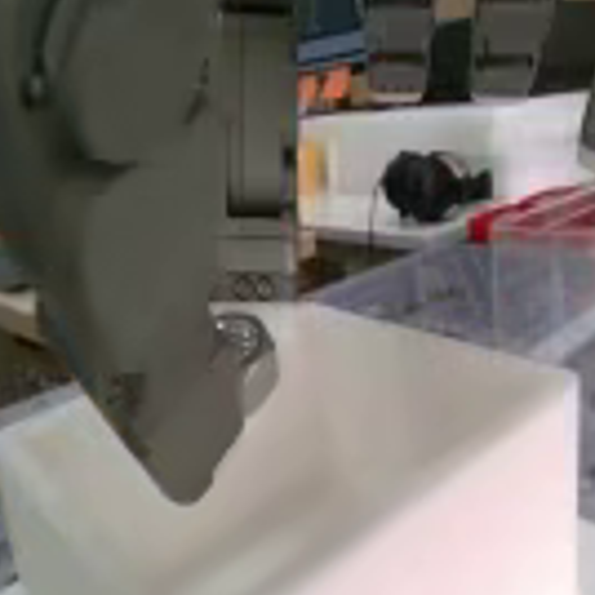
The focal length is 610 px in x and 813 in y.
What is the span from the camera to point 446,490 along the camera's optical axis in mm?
116

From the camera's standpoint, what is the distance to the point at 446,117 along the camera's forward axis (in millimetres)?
1198

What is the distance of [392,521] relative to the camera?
10.9 cm

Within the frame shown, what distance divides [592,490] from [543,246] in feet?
0.373

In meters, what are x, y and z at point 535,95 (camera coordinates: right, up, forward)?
(0.471, 0.302, 1.165)

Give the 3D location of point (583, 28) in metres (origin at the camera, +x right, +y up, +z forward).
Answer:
(0.595, 0.421, 1.209)

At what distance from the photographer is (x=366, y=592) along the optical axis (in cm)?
10.7

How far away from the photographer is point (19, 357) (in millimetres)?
1059

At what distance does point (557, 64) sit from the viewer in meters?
1.186

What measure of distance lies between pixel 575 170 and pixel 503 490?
122.9cm

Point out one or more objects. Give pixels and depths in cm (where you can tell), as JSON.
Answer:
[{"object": "white container", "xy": [384, 583], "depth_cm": 10.8}, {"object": "larger nut", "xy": [250, 339]}]

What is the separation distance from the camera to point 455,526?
0.388ft

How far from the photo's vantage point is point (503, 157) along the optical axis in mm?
1099

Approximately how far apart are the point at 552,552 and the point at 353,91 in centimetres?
173.0
